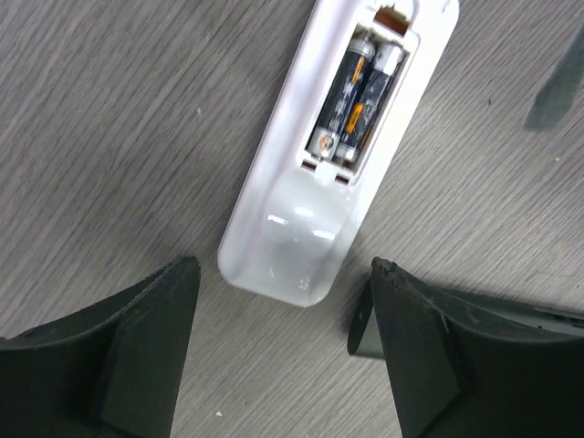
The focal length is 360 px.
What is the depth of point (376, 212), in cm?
15.9
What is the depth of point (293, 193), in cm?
13.1
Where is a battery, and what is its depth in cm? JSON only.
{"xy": [349, 79], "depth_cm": 12.3}
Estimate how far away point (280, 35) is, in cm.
13.3
